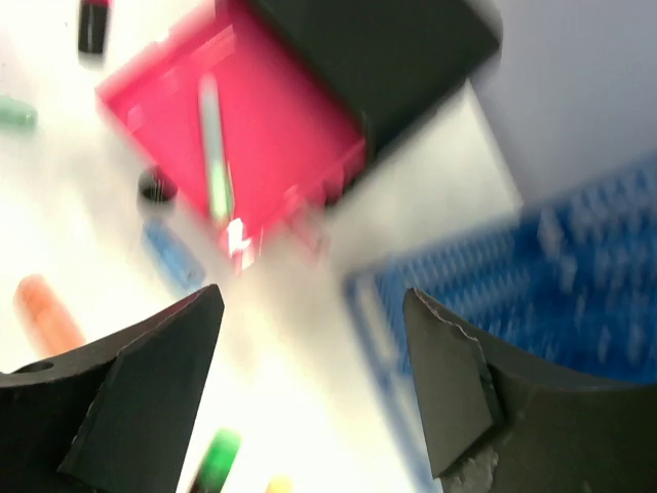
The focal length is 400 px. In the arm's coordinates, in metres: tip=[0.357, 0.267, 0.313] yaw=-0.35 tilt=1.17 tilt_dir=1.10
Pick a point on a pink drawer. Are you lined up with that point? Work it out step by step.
Pink drawer: at (277, 123)
Spot straight below the gripper: (244, 339)
Error right in the picture ~ 0.006 m
Error up in the picture ~ 0.176 m
Picture right, in the arm's axes = (cos(yaw), sin(yaw)) = (cos(-0.35), sin(-0.35)) = (0.939, -0.343)
Picture up, in the arm's axes = (-sin(yaw), cos(yaw)) = (0.343, 0.939)
Move = error right * picture right + error up * picture up = 0.006 * (0.939, -0.343) + 0.176 * (0.343, 0.939) = (0.066, 0.163) m
New position = tip + move = (0.357, 0.267) + (0.066, 0.163) = (0.423, 0.430) m
Distance to move = sqrt(0.066**2 + 0.163**2) = 0.176 m
Lined up (within 0.02 m)? 0.176 >= 0.02, so no
